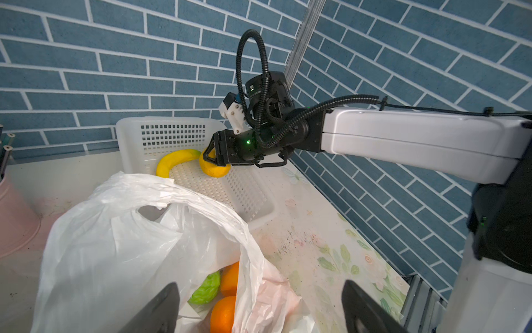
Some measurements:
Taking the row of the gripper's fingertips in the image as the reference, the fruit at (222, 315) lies below it.
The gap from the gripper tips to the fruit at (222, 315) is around 24cm.
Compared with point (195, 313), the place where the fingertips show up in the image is higher.
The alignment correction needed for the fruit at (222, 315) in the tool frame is 5cm left and 21cm down.
